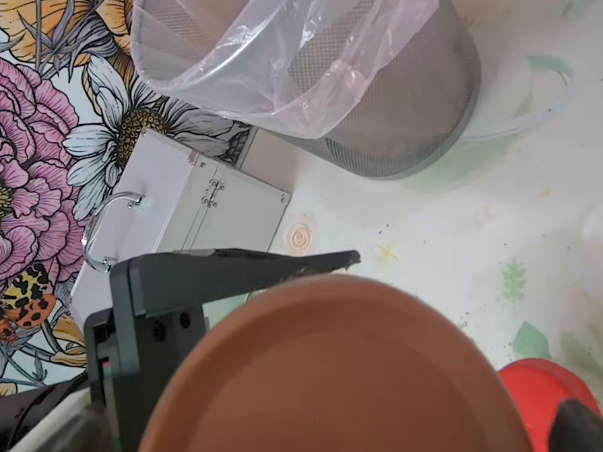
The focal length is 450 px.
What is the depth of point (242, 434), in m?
0.086
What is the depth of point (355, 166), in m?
0.528
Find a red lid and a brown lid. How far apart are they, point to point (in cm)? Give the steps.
Red lid: at (541, 384), depth: about 27.1 cm
Brown lid: at (335, 426), depth: about 8.8 cm
Offset across the image: about 14.7 cm
Depth offset = 27.1 - 8.8 = 18.3 cm
Total distance = sqrt(offset across the image^2 + depth offset^2) = sqrt(14.7^2 + 18.3^2) = 23.5 cm
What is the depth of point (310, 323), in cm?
9.2
